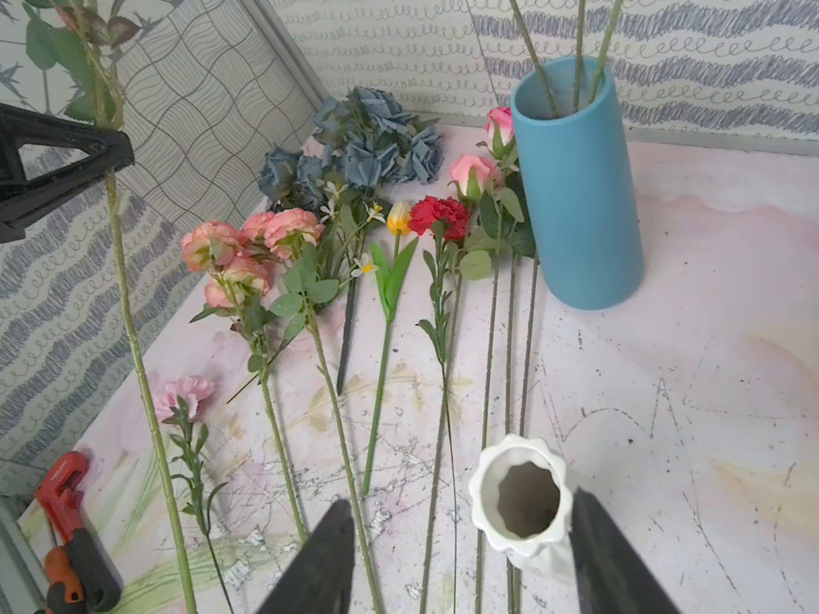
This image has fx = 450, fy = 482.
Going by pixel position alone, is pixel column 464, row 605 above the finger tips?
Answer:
No
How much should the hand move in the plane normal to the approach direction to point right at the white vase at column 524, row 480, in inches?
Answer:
Right: 1.4in and down: 4.6in
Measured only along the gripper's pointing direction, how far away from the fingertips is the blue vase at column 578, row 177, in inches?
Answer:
9.9in
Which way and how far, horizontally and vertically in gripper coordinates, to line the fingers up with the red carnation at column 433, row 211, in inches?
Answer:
Left: 1.2in and down: 3.6in
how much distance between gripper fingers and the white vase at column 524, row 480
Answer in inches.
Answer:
6.4in
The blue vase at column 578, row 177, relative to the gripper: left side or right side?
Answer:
Right
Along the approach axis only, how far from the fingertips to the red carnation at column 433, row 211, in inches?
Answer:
16.5in
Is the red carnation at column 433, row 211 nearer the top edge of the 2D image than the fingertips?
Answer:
Yes
